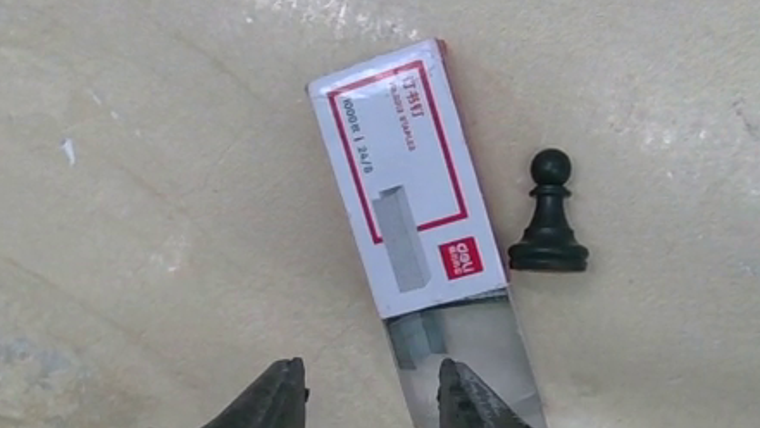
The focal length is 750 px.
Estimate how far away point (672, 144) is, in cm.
19.8
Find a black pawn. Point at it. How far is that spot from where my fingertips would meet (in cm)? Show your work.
Where the fingertips would meet: at (365, 419), depth: about 14.8 cm
Black pawn: at (547, 251), depth: about 19.3 cm
Ahead = object depth - fingertip depth = 19.3 - 14.8 = 4.5 cm
Right of the fingertips: about 4.6 cm
Down from the fingertips: about -3.5 cm
Total distance = sqrt(ahead^2 + right^2 + down^2) = sqrt(4.5^2 + 4.6^2 + (-3.5)^2) = 7.3 cm
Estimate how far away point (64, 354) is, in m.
0.250
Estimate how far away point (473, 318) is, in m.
0.213
